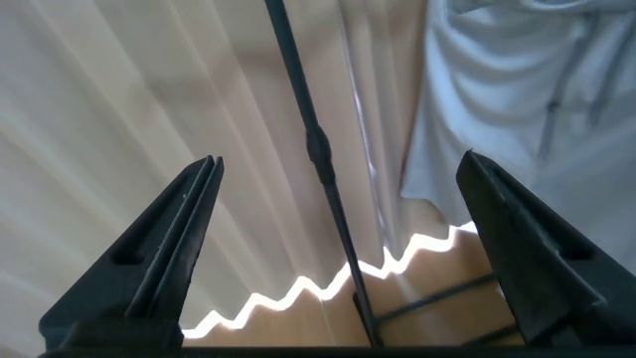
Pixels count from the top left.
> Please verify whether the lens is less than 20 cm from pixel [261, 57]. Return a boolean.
False
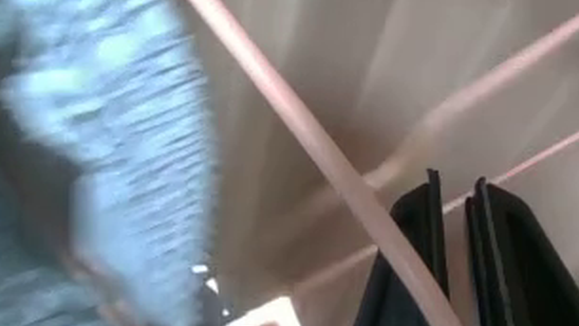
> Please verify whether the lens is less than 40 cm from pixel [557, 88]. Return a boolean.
False
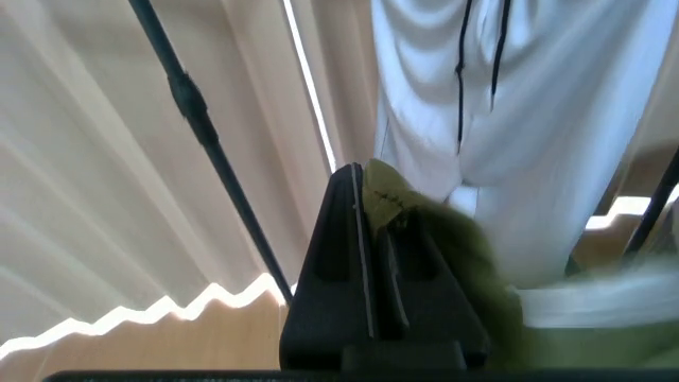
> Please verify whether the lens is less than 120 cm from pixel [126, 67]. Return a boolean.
True
